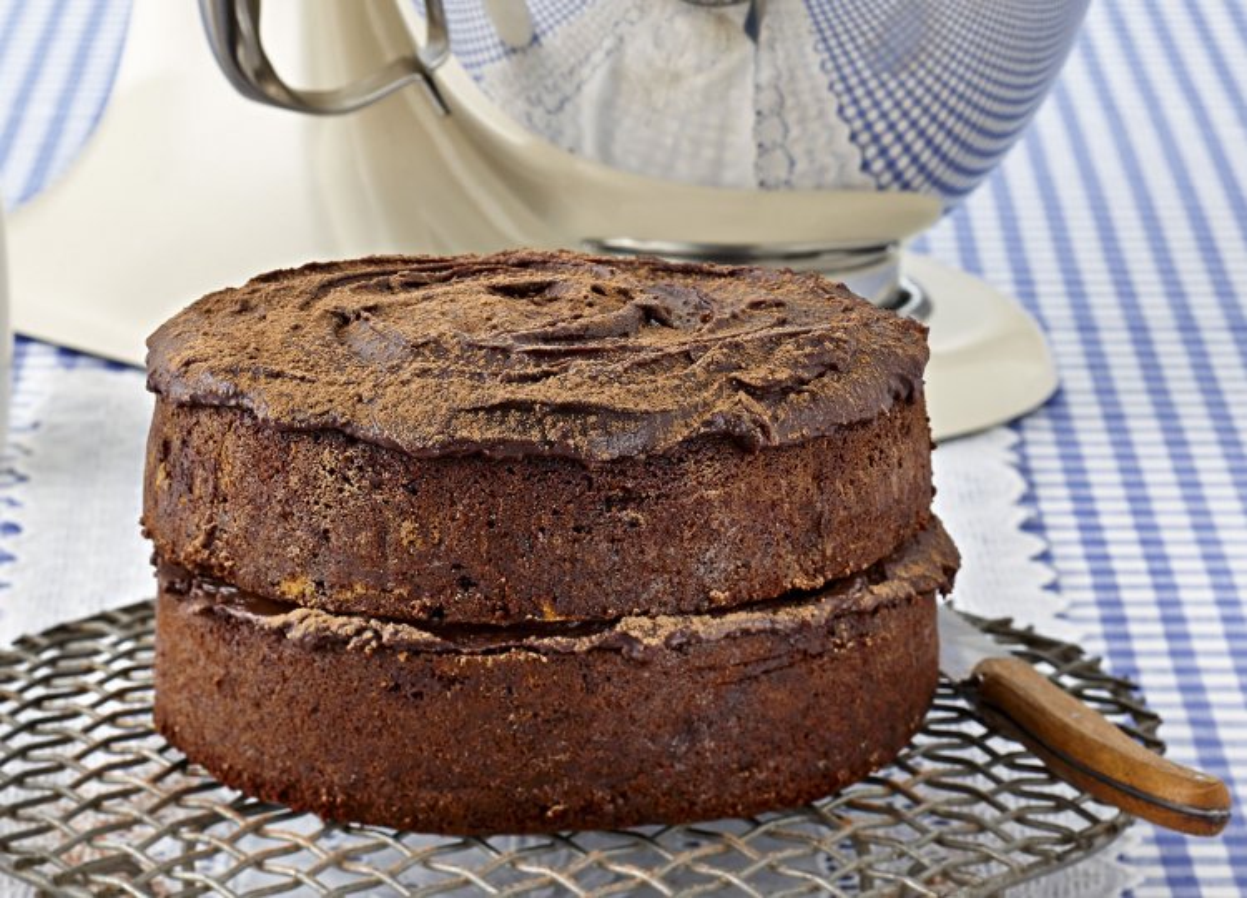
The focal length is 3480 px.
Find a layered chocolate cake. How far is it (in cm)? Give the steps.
Pixel: (542, 537)
Endpoints: (150, 531), (955, 551)
Apparent span = sqrt((955 - 150)^2 + (551 - 531)^2) = 805 px
True span: about 20.4 cm
Distance = focal length * true span / apparent span = 3480 * 20.4 / 805 = 88.2 cm
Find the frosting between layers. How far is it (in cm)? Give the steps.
Pixel: (624, 632)
Endpoints: (165, 592), (950, 586)
Apparent span = sqrt((950 - 165)^2 + (592 - 586)^2) = 785 px
True span: about 19.8 cm
Distance = focal length * true span / apparent span = 3480 * 19.8 / 785 = 87.8 cm
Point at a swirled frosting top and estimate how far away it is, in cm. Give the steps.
Pixel: (541, 351)
Endpoints: (148, 351), (920, 358)
Apparent span = sqrt((920 - 148)^2 + (358 - 351)^2) = 772 px
True span: about 19.7 cm
Distance = focal length * true span / apparent span = 3480 * 19.7 / 772 = 88.8 cm
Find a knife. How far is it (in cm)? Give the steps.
Pixel: (1078, 737)
Endpoints: (941, 644), (1217, 830)
Apparent span = sqrt((1217 - 941)^2 + (830 - 644)^2) = 333 px
True span: about 8.6 cm
Distance = focal length * true span / apparent span = 3480 * 8.6 / 333 = 89.9 cm
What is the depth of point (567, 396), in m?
0.858
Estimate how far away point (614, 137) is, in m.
1.242
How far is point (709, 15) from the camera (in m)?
1.200
